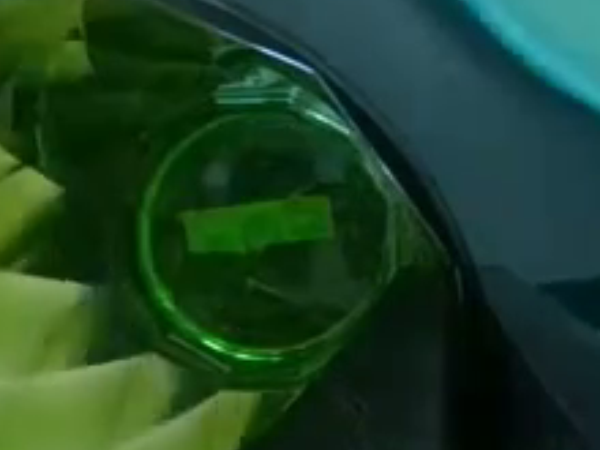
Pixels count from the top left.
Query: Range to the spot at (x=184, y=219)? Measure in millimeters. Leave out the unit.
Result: 131
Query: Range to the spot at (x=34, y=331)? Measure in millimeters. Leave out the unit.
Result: 127
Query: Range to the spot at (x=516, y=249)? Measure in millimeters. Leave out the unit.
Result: 293
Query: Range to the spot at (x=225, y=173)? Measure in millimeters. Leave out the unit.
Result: 130
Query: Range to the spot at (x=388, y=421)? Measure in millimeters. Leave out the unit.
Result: 67
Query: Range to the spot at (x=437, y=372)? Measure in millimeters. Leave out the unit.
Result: 76
